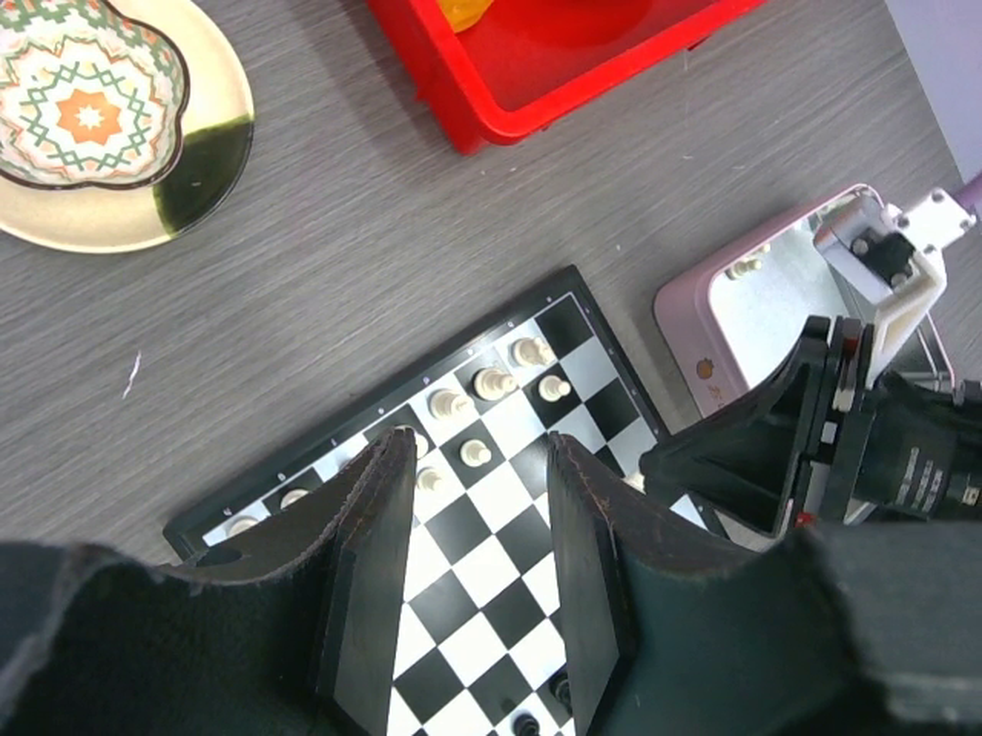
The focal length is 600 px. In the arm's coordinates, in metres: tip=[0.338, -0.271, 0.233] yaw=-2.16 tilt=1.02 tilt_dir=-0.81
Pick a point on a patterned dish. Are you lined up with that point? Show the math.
Patterned dish: pixel (94, 80)
Where the gripper would land if lowered vertically: (356, 438)
Offset right in the picture ≈ -0.138 m
Offset up in the picture ≈ 0.179 m
Picture right, in the arm's axes = (cos(yaw), sin(yaw)) = (cos(-2.16), sin(-2.16)) = (-0.556, -0.831)
Picture up, in the arm's axes = (-sin(yaw), cos(yaw)) = (0.831, -0.556)
Move = offset right × picture right + offset up × picture up = -0.138 × (-0.556, -0.831) + 0.179 × (0.831, -0.556) = (0.225, 0.015) m
Goal = tip + move = (0.338, -0.271) + (0.225, 0.015) = (0.563, -0.256) m
Length of the move = √(0.225² + 0.015²) = 0.225 m
Lined up (within 0.02 m)? 0.225 ≥ 0.02, so no
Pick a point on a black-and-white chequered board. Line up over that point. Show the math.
Black-and-white chequered board: pixel (479, 655)
Where the gripper would land if lowered vertically: (356, 438)
Offset right in the picture ≈ 0.072 m
Offset up in the picture ≈ -0.127 m
Picture right, in the arm's axes = (cos(yaw), sin(yaw)) = (cos(-2.16), sin(-2.16)) = (-0.556, -0.831)
Picture up, in the arm's axes = (-sin(yaw), cos(yaw)) = (0.831, -0.556)
Move = offset right × picture right + offset up × picture up = 0.072 × (-0.556, -0.831) + (-0.127) × (0.831, -0.556) = (-0.146, 0.011) m
Goal = tip + move = (0.338, -0.271) + (-0.146, 0.011) = (0.192, -0.260) m
Length of the move = √((-0.146)² + 0.011²) = 0.146 m
Lined up to begin with (within 0.02 m)? 0.146 ≥ 0.02, so no
